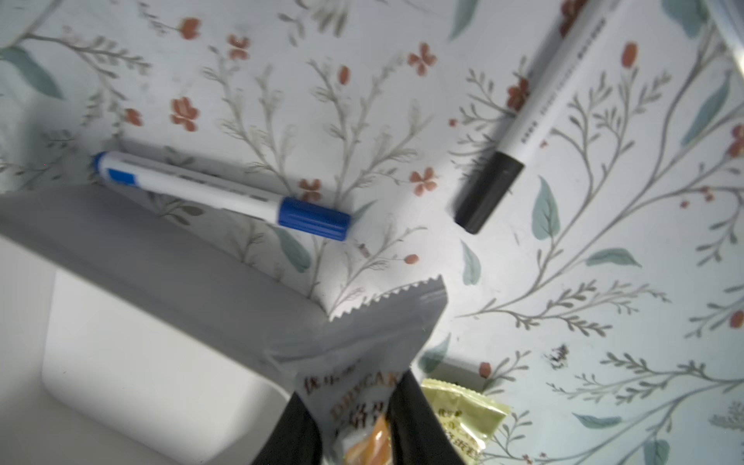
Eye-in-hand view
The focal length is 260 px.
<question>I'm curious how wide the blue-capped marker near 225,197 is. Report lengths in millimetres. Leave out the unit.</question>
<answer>15</answer>
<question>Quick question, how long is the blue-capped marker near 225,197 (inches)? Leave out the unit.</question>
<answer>5.6</answer>
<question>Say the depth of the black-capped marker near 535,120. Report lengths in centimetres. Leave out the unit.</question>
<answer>11.6</answer>
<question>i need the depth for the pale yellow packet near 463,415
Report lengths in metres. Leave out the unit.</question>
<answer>0.159</answer>
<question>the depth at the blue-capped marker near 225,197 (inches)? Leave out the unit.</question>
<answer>5.5</answer>
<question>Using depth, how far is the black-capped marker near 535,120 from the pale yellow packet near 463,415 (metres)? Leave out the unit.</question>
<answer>0.158</answer>
